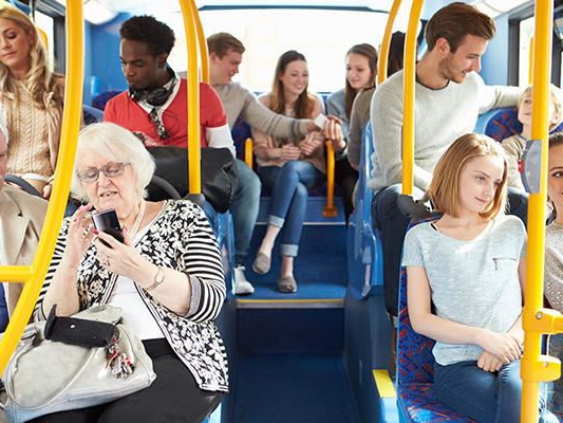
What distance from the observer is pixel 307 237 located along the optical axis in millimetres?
4391

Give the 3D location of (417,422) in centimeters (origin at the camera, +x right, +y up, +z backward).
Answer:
(39, -61, -177)

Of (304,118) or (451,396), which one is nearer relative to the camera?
(451,396)

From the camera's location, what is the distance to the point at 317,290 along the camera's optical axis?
384cm

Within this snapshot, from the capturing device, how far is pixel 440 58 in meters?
2.71

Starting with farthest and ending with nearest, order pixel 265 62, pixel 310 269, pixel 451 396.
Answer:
pixel 265 62
pixel 310 269
pixel 451 396

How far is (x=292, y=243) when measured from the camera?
12.9ft

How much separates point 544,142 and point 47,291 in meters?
1.43

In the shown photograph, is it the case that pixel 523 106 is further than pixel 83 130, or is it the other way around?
pixel 523 106

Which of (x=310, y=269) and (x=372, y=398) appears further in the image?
(x=310, y=269)

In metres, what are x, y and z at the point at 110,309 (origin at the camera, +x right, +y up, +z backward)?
(-0.49, -0.28, -1.74)

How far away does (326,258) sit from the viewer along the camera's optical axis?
4345 millimetres

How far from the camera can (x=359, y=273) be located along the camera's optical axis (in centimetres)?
304

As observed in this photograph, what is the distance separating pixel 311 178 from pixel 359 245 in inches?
46.0

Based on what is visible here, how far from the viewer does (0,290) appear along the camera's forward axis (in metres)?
1.82

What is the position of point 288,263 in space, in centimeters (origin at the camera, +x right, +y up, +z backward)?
(5, -33, -390)

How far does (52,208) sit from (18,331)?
26 cm

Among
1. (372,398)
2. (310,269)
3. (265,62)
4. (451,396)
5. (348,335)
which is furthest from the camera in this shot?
(265,62)

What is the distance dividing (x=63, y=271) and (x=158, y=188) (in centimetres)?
65

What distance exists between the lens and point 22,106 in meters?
2.63

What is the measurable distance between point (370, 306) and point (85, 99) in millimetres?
3079

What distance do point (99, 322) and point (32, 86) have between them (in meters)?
1.44

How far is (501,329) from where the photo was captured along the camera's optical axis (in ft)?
6.09
